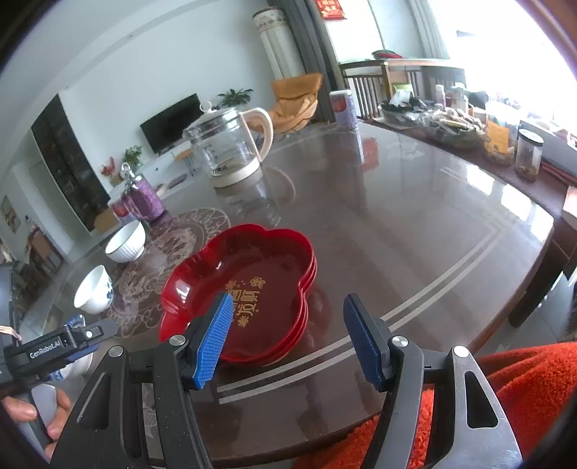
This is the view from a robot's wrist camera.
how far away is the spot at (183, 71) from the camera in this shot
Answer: 203.9 centimeters, roughly.
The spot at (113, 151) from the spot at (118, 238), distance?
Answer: That's roughly 297.0 centimeters.
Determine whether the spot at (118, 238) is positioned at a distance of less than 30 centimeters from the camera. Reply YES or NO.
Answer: NO
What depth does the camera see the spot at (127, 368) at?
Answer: The camera is 5.5 centimeters from the spot at (127, 368).
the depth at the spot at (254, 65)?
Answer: I'd say 226.6 centimeters.
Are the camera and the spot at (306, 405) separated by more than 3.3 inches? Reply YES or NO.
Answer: YES
